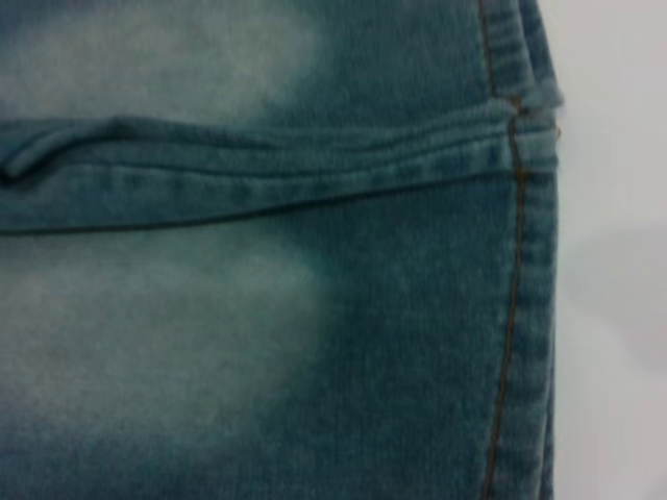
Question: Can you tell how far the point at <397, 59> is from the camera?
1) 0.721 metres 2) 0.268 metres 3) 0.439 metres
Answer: 2

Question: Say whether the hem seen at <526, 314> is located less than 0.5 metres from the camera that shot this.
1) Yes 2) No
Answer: 1

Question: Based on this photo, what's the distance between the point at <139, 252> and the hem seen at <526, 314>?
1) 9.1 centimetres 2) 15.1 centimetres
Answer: 2

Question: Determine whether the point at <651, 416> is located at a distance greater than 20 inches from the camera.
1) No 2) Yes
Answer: 1

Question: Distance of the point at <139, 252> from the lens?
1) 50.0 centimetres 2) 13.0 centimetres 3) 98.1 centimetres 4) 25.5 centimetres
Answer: 4

